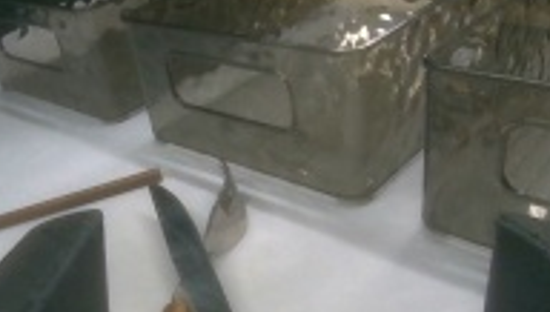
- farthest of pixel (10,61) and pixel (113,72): pixel (10,61)
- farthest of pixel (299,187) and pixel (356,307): pixel (299,187)
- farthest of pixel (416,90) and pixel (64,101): pixel (64,101)
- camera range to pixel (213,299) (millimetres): 232
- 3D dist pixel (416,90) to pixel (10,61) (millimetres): 304
